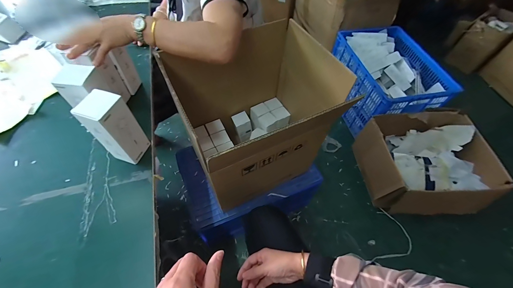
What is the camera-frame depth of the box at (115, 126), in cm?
47.6
